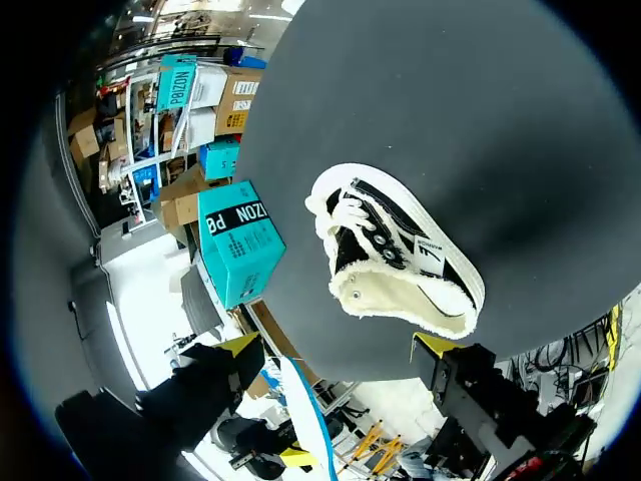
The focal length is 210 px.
Q1. From this vantage point, how far off is the shoe at (396,255), in millimeters? Tell me briefly.
A1. The camera sees the shoe at (396,255) at a depth of 176 millimetres.

Q2. From this vantage point, how far off is the shoebox at (239,241), in millimeters? Tell me briefly.
A2. The camera sees the shoebox at (239,241) at a depth of 420 millimetres.

Q3. From this vantage point, how far off is point (162,230), in millimeters? Tell me briefly.
A3. The camera sees point (162,230) at a depth of 2122 millimetres.

